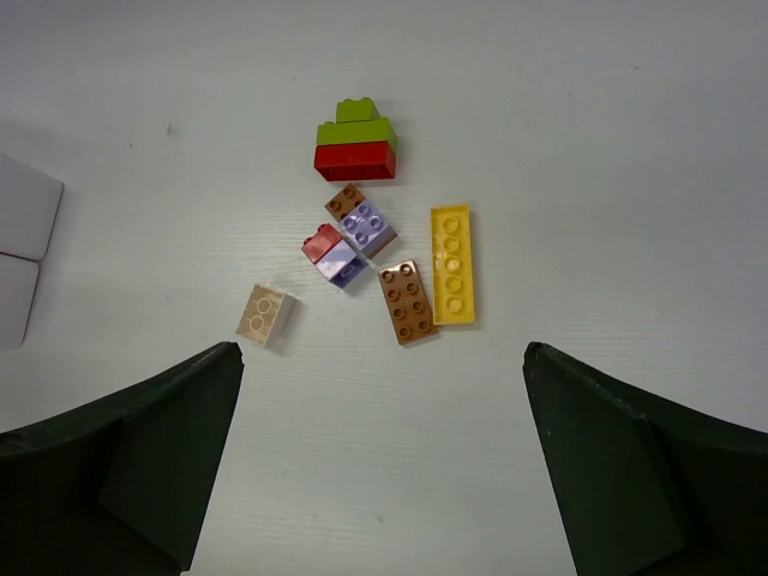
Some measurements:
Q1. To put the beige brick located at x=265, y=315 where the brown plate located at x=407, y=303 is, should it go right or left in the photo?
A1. right

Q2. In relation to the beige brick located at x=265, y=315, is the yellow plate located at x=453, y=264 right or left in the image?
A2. right

